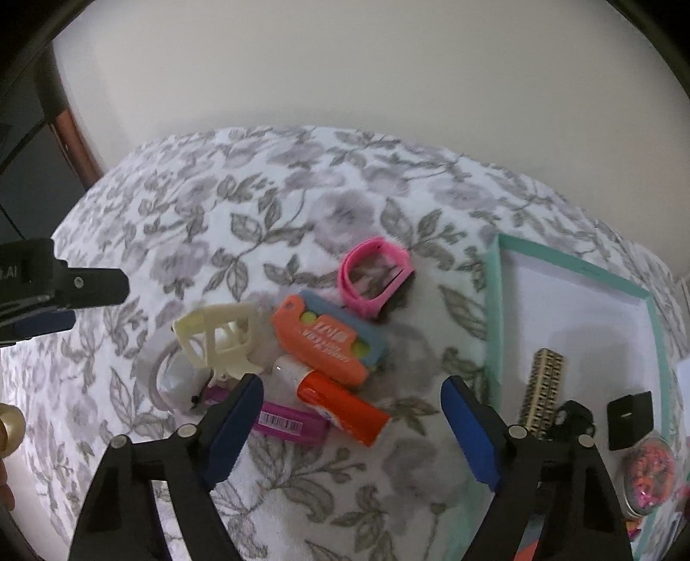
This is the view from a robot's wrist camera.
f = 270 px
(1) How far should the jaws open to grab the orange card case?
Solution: Roughly 4.2 cm
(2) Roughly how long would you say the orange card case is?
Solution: Roughly 7.1 cm
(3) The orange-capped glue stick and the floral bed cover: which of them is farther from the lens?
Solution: The floral bed cover
